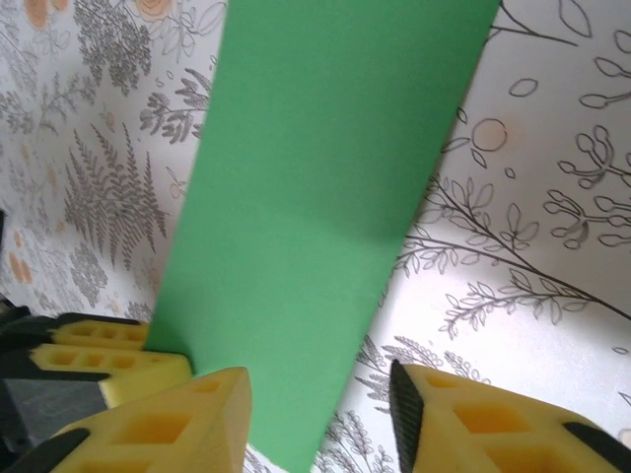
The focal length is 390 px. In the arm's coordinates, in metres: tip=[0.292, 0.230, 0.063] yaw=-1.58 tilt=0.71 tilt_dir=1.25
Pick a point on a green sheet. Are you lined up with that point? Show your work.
Green sheet: pixel (338, 94)
Going straight down, the gripper lands at: (415, 311)
Error right in the image ≈ -0.027 m
Error up in the image ≈ 0.072 m
Image right, in the arm's axes = (cos(yaw), sin(yaw)) = (cos(-1.58), sin(-1.58)) = (-0.009, -1.000)
Image up, in the arm's axes = (-sin(yaw), cos(yaw)) = (1.000, -0.009)
Move = error right * image right + error up * image up = -0.027 * (-0.009, -1.000) + 0.072 * (1.000, -0.009) = (0.072, 0.026) m
Target = tip + move = (0.292, 0.230) + (0.072, 0.026) = (0.364, 0.256) m
Length of the move = sqrt(0.072^2 + 0.026^2) = 0.077 m
Lined up (within 0.02 m)? 0.077 >= 0.02, so no
